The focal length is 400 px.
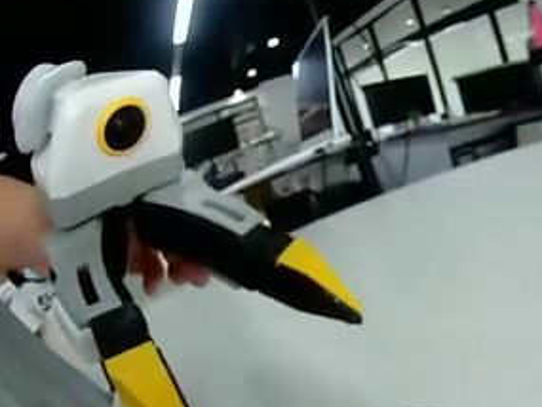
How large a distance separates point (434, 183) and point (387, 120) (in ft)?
6.75

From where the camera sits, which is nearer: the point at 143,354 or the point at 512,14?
the point at 143,354

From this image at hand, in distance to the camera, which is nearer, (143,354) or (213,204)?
(143,354)

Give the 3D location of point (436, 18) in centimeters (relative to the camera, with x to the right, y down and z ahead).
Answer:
(147.2, -198.0, 357.0)

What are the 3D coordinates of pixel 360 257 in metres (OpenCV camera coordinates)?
(0.089, 0.054, 0.393)

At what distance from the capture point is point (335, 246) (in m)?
0.47

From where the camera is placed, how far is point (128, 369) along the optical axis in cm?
13.6

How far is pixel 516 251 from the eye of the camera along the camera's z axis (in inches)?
10.63

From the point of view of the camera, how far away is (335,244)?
1.560 feet

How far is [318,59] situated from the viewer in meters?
0.78

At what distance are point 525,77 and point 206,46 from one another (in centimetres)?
312.1

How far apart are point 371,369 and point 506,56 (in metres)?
3.68

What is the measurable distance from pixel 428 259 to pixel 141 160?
9.71 inches

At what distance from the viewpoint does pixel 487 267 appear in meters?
0.26

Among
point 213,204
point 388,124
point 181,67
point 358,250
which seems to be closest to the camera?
point 213,204

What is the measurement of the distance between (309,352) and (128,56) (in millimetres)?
4132

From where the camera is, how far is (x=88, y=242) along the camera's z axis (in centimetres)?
18.0

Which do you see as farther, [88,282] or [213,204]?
[213,204]

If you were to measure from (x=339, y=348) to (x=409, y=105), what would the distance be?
8.564 ft

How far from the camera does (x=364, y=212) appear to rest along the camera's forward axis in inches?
23.21

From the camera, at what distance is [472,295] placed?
23.2 centimetres

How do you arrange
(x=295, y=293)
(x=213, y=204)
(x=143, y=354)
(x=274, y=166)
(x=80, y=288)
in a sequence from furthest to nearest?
1. (x=274, y=166)
2. (x=213, y=204)
3. (x=295, y=293)
4. (x=80, y=288)
5. (x=143, y=354)

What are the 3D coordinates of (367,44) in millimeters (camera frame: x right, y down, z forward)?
(1008, -1952, 4516)
